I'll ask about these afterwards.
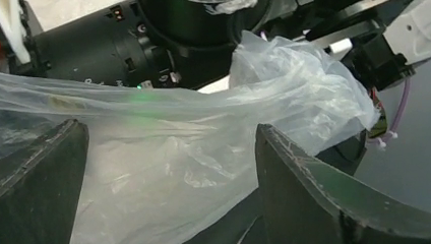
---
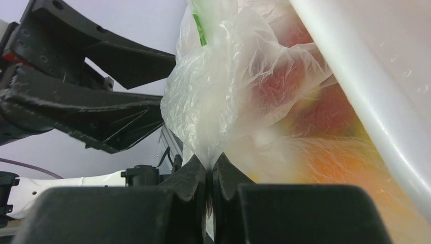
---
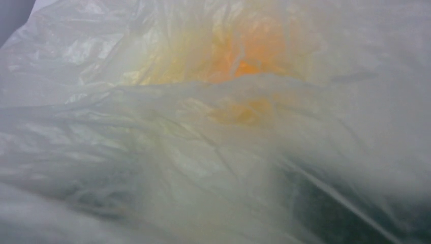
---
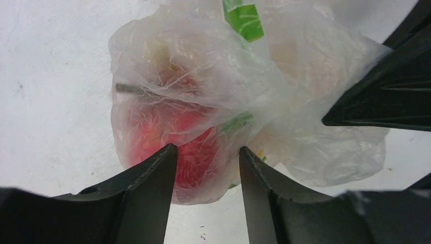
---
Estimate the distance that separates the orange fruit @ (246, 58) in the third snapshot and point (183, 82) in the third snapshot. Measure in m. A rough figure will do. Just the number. 0.08
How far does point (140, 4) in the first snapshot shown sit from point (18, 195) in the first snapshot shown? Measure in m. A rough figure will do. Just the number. 0.11
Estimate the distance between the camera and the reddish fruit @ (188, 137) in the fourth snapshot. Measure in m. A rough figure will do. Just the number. 0.16
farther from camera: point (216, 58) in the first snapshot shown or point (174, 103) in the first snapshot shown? point (216, 58) in the first snapshot shown
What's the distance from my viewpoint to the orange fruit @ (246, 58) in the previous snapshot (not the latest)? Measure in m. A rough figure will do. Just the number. 0.25
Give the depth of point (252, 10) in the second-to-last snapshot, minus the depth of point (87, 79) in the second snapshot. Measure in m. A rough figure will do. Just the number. 0.07
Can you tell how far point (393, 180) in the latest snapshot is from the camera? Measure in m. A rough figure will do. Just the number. 0.31
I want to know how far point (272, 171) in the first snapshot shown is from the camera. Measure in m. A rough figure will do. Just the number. 0.12
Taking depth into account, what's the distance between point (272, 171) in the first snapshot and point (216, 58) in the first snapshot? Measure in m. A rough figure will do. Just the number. 0.09
